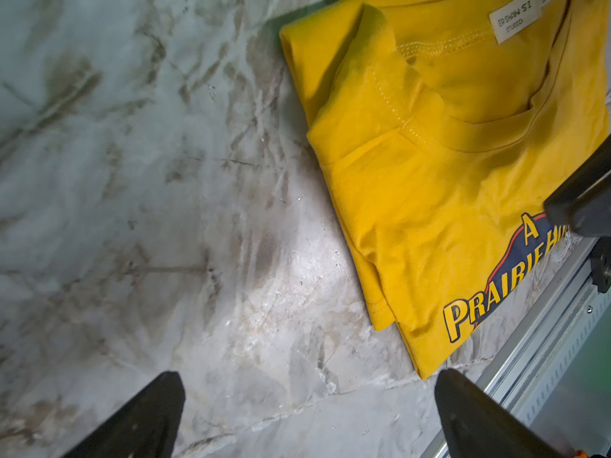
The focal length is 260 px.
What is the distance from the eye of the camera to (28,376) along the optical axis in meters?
0.102

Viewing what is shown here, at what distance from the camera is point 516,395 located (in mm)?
278

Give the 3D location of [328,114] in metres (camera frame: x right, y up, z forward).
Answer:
(0.011, 0.049, 0.118)

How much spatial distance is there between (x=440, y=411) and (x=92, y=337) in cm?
14.1

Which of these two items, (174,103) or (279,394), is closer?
(174,103)

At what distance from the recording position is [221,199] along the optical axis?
0.123m

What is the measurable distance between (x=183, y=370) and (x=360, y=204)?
0.118 m

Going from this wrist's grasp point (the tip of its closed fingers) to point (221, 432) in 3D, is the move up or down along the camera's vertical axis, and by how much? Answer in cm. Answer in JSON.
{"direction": "down", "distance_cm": 5.1}

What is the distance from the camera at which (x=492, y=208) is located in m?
0.185

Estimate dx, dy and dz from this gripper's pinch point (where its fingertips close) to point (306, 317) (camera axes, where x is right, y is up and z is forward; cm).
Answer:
(-0.2, 0.4, 5.6)

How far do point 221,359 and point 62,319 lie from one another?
6.8 cm

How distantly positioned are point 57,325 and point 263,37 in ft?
0.473

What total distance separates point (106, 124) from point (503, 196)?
0.242 meters

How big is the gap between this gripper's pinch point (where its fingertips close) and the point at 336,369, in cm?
8.1

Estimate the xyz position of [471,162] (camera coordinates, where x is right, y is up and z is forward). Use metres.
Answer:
(0.111, 0.042, 0.170)

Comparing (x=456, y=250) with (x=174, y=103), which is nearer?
(x=174, y=103)

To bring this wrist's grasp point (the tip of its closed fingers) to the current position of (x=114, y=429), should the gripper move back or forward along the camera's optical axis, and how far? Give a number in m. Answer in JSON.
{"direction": "back", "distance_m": 0.029}

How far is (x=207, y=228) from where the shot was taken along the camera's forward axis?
4.80 inches

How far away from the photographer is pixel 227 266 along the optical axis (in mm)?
128

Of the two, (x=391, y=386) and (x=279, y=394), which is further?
(x=391, y=386)

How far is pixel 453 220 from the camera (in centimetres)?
16.9

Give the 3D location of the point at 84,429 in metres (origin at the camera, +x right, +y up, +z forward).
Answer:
(-0.096, -0.082, 0.112)

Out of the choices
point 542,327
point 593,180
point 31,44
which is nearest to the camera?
point 31,44

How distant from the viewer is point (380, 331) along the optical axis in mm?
177

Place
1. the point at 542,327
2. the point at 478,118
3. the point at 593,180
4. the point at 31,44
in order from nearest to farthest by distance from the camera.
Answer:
the point at 31,44 → the point at 593,180 → the point at 478,118 → the point at 542,327

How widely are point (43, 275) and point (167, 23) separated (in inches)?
4.10

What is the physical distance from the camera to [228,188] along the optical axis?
12.4 cm
